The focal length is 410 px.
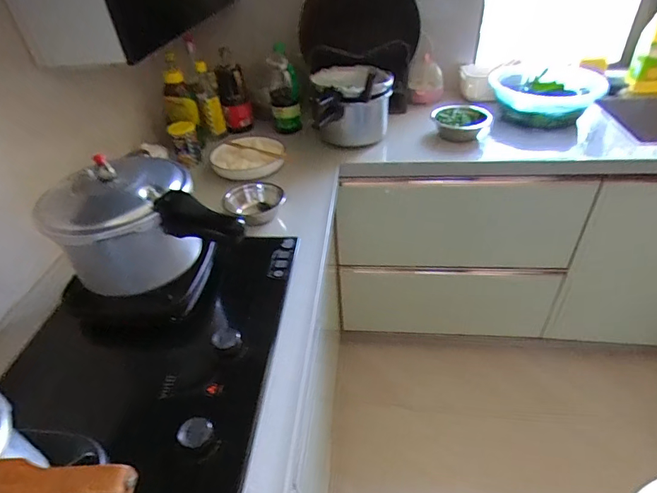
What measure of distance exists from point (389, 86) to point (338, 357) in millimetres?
953

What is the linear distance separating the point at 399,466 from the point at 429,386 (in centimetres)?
29.7

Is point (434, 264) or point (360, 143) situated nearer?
point (360, 143)

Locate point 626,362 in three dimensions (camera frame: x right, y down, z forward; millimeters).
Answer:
(1086, 424, 1507)

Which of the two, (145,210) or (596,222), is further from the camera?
(596,222)

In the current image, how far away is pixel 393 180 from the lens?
122.7 cm

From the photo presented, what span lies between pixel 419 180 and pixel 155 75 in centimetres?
84.9

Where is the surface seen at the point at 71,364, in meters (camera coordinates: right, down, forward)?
(-0.492, 0.225, 0.792)

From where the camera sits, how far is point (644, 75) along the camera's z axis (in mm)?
1361

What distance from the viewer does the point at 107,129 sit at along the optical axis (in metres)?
1.125

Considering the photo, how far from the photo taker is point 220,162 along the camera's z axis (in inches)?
47.14

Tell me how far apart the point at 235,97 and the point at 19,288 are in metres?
0.895

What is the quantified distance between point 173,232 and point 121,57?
0.433 meters

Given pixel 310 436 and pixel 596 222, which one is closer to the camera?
pixel 596 222

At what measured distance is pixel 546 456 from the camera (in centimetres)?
137.6

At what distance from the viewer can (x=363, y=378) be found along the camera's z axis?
1.533 metres

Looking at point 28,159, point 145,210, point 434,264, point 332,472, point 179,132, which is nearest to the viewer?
point 145,210

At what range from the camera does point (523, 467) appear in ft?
4.458

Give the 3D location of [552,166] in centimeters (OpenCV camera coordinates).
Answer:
(61.3, -22.0, 113.3)

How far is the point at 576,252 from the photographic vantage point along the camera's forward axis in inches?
52.13

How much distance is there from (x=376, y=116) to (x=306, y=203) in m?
0.340

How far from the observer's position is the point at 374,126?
1243 millimetres

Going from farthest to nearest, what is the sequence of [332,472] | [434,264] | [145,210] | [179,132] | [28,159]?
[434,264], [332,472], [179,132], [28,159], [145,210]
